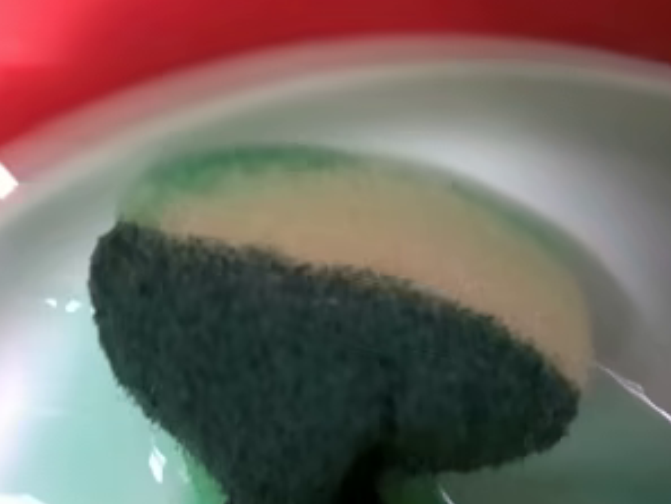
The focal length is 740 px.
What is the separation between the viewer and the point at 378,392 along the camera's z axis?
90 millimetres

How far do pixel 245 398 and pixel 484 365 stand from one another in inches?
1.19

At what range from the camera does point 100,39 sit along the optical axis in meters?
0.093

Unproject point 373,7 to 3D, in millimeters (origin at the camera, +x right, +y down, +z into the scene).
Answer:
(5, -31, 94)

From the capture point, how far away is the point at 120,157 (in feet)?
0.307

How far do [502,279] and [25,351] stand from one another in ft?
0.209

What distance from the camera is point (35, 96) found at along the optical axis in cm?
9.4

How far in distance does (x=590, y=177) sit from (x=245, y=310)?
50mm

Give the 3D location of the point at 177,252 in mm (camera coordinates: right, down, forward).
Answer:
(-19, 0, 89)

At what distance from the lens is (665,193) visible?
101mm

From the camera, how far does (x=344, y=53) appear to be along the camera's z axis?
94 millimetres

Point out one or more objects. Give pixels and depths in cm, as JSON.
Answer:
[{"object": "sponge", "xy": [330, 331], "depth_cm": 8.9}]

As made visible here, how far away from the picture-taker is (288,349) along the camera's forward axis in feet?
0.290

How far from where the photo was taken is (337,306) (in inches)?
3.49

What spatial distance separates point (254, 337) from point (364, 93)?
0.034 meters
